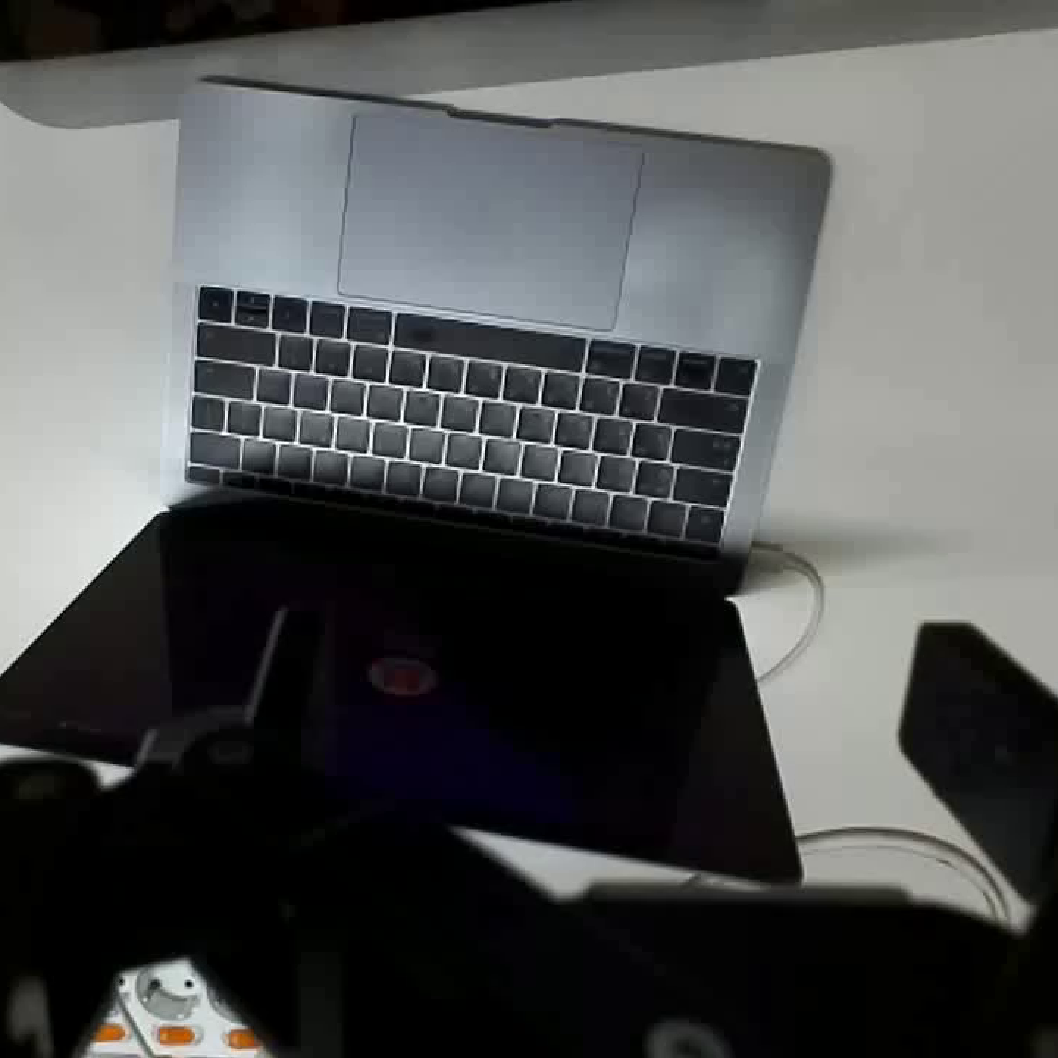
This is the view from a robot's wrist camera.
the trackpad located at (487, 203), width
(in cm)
Something like 8.5 cm.
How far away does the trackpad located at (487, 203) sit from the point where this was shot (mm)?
Estimated at 507 mm.
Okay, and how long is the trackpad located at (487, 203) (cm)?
Maybe 13.3 cm.
